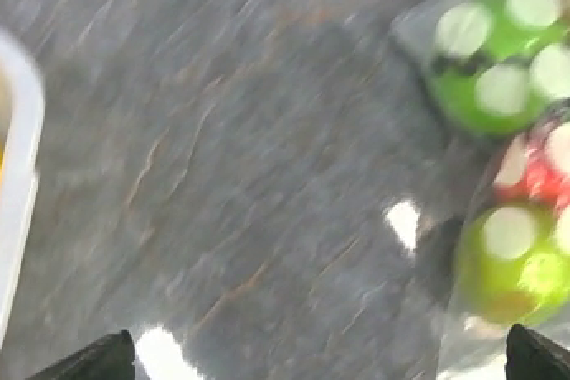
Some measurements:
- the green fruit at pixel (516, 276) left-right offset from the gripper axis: right: 10.7 cm
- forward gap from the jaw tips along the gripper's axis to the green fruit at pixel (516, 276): 14.0 cm
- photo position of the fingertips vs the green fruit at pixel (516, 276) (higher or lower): lower
